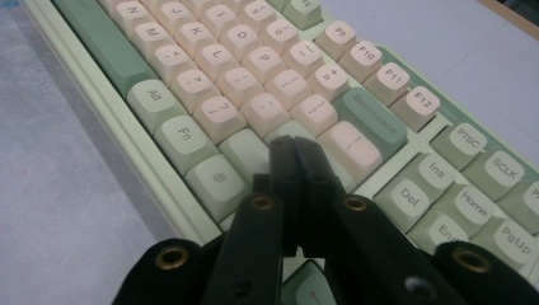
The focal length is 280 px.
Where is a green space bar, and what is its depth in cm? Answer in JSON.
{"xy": [122, 64], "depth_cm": 12.3}
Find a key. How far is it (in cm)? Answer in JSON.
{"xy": [186, 144], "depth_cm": 10.8}
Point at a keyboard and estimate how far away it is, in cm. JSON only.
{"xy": [209, 76], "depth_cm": 13.2}
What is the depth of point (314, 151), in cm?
9.0
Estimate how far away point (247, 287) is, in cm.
5.0
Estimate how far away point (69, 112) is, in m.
0.136
